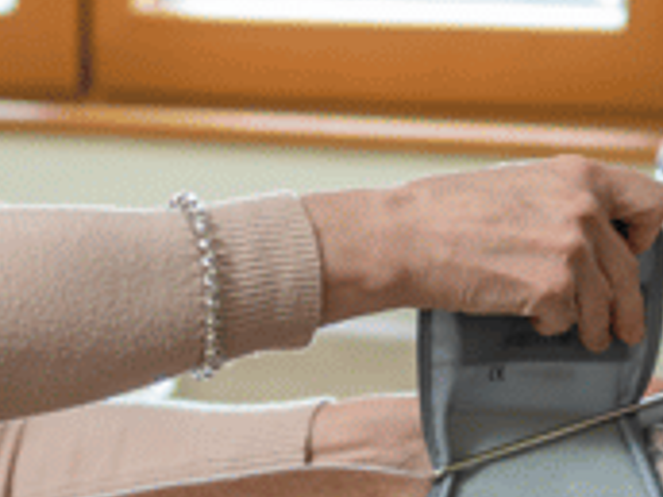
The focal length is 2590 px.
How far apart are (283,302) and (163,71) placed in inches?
80.7

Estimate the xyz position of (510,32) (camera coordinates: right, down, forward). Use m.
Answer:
(0.20, -0.24, 2.87)

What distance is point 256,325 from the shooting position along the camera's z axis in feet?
3.35

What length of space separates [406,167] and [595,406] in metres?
1.58

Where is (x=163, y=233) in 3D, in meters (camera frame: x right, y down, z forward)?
(-0.07, -0.01, 1.01)

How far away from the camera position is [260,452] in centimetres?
150

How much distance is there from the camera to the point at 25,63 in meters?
3.10

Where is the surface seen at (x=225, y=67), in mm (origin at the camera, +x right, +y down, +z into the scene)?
(-123, -210, 3013)

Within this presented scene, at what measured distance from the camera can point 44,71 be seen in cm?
310

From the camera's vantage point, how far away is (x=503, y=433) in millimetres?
1187

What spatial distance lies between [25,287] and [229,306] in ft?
0.27

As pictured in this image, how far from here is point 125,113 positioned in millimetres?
2931

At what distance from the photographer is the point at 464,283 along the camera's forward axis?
3.52 feet

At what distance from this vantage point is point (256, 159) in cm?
284

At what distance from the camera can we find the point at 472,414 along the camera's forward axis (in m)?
1.18
